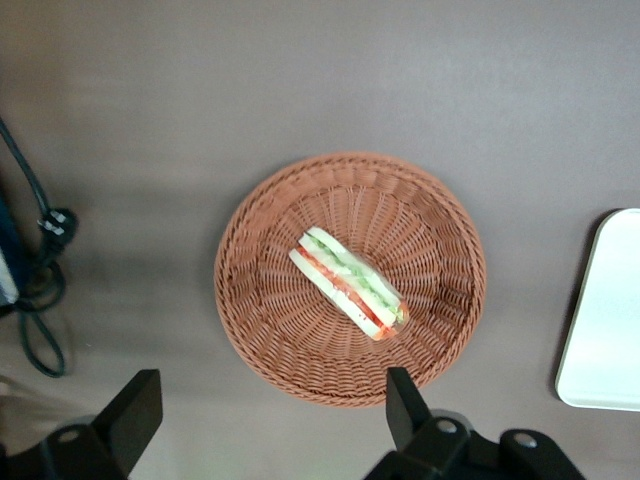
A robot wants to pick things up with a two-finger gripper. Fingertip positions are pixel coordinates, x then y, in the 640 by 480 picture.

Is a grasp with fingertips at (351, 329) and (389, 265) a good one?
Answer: Yes

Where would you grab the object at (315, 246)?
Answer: [[343, 325], [383, 261]]

